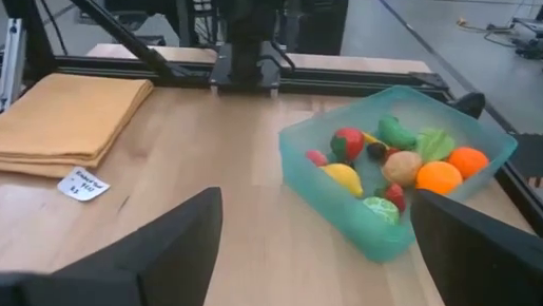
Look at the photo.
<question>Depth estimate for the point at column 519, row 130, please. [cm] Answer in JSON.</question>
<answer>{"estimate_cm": 202.8}</answer>
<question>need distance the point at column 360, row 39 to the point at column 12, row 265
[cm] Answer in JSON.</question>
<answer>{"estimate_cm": 318.1}</answer>
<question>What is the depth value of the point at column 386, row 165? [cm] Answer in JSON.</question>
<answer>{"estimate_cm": 43.3}</answer>
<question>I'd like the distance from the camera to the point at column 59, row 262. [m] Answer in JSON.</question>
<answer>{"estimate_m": 0.335}</answer>
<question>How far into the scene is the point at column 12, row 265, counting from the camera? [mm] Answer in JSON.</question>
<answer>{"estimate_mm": 331}</answer>
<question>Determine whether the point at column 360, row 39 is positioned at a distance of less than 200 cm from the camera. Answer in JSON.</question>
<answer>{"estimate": false}</answer>
